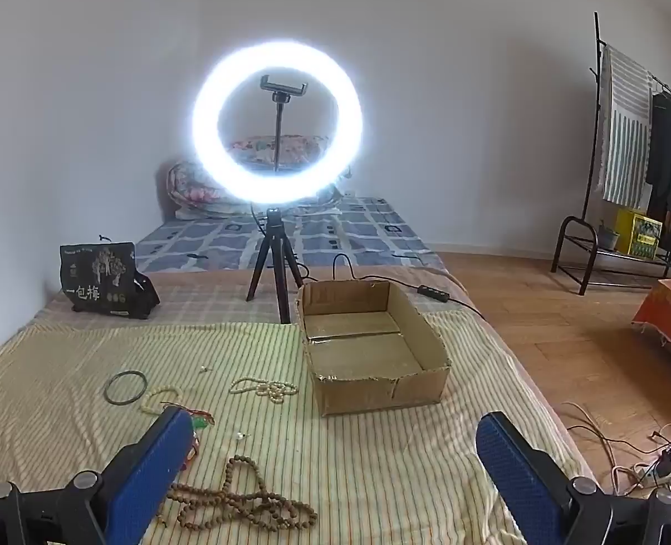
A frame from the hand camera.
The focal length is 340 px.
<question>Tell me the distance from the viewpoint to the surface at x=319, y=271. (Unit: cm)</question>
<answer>80.6 centimeters</answer>
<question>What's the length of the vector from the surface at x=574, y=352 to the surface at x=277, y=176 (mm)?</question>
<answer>1222 millimeters</answer>
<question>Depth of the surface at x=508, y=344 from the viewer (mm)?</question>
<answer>1121 millimeters</answer>
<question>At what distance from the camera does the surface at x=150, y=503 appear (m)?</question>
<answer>0.062 meters</answer>
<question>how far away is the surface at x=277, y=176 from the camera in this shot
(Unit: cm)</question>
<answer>53.8 centimeters</answer>
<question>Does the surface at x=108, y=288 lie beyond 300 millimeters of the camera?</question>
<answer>Yes</answer>
